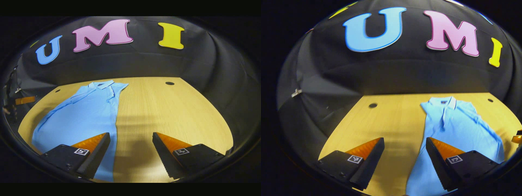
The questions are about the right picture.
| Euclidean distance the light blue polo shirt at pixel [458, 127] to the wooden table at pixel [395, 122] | 0.263 m |
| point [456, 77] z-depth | 0.390 m |
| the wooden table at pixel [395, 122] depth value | 0.353 m |
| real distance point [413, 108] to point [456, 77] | 0.333 m |
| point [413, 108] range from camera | 0.425 m |
